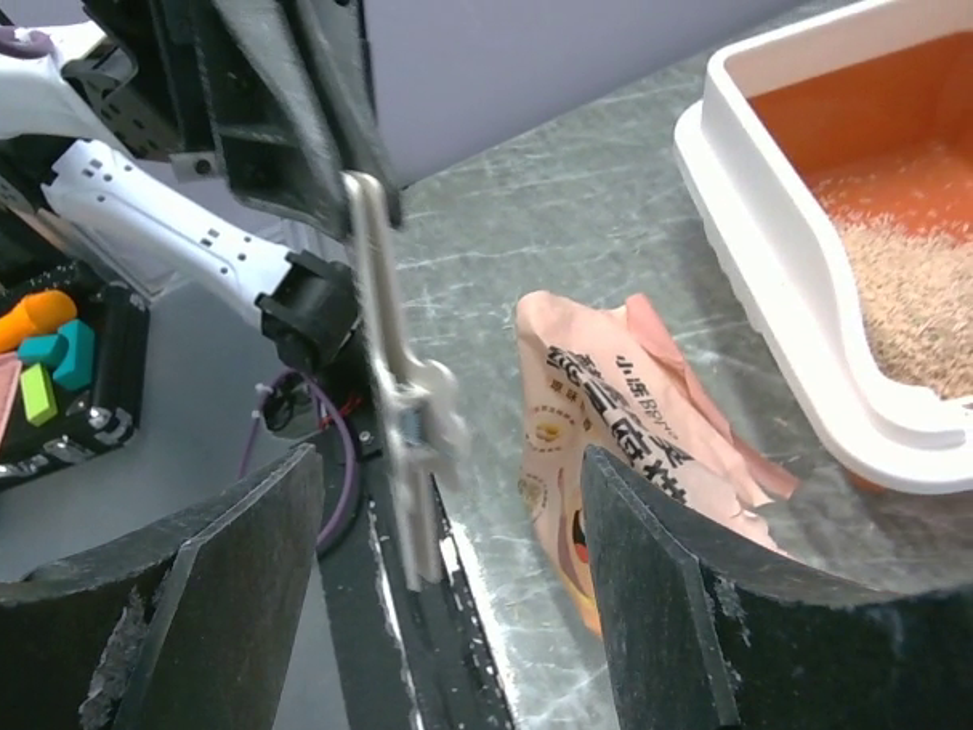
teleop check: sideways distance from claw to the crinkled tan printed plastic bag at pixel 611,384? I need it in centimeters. right by 9.0
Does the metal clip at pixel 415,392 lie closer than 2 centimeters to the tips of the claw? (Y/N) N
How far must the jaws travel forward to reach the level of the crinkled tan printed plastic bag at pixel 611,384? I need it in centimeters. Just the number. 16.9
